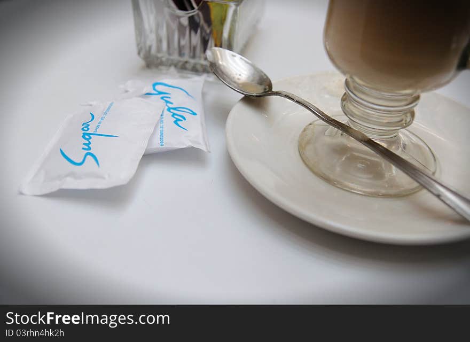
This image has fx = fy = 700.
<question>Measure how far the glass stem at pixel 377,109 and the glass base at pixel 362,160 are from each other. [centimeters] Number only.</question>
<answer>2.7</answer>
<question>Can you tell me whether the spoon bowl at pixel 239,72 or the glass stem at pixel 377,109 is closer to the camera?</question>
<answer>glass stem</answer>
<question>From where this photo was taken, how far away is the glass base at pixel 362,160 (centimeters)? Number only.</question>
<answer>34.7</answer>
